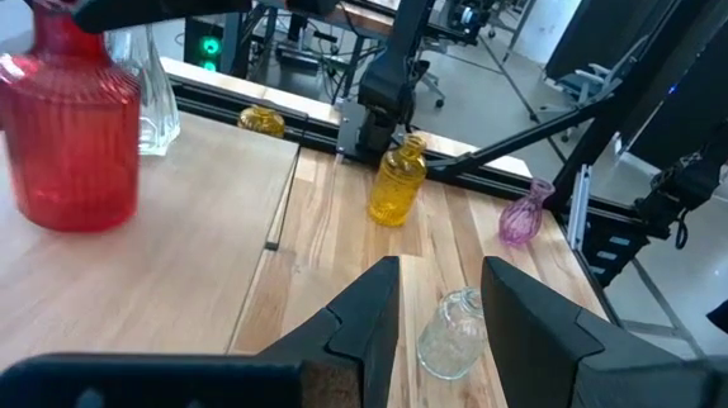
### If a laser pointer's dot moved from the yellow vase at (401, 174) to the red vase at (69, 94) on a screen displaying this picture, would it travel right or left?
Left.

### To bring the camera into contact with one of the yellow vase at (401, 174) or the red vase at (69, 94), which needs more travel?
The yellow vase.

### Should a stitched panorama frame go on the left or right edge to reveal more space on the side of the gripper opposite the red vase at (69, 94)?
Right.

